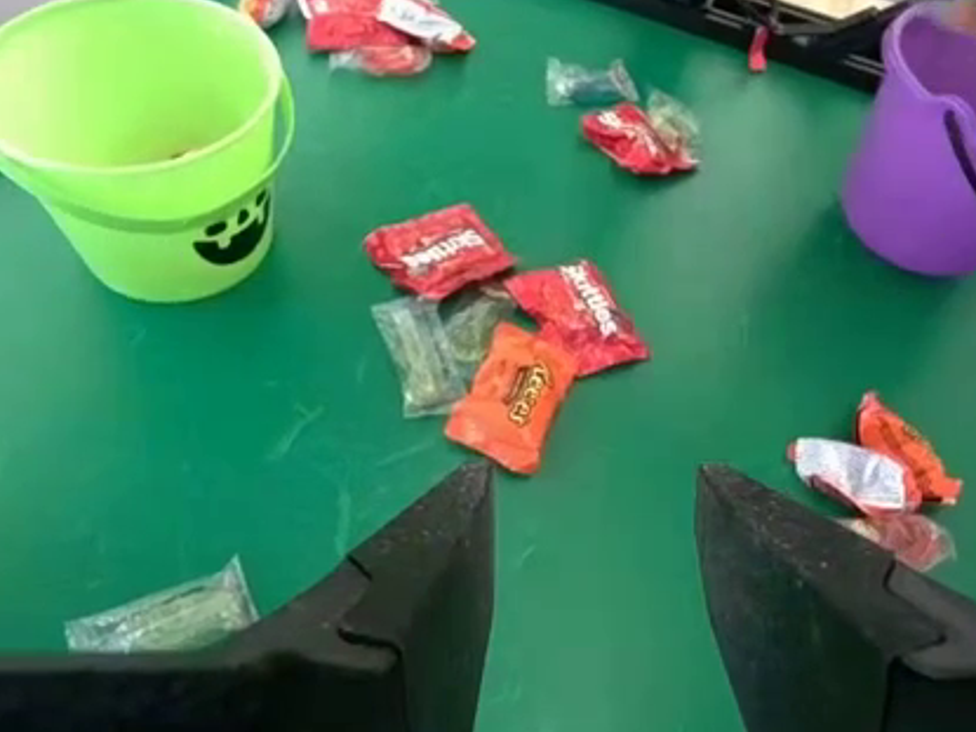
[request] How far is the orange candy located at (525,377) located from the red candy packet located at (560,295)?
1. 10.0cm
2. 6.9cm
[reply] 2. 6.9cm
